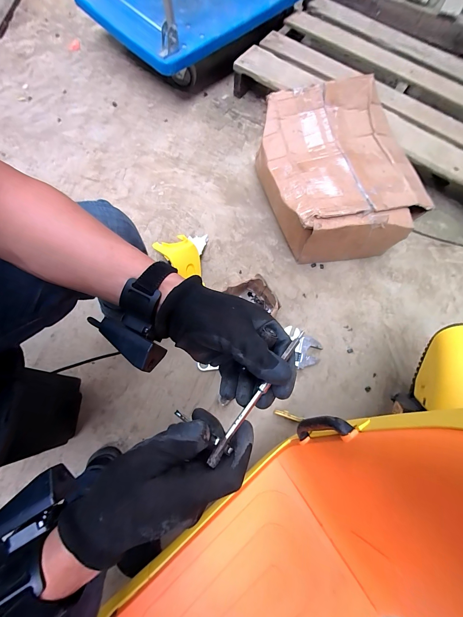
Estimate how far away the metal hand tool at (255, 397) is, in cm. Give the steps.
Edge pixels: (301, 333), (210, 467)
Physical span across the view ≈ 14.3 cm
Span in the image = √((301 − 210)² + (467 − 333)²) = 162 px
Focal length ≈ 260 px
Distance = focal length × physical span ÷ span in the image = 260 × 14.3 ÷ 162 = 23.0 cm
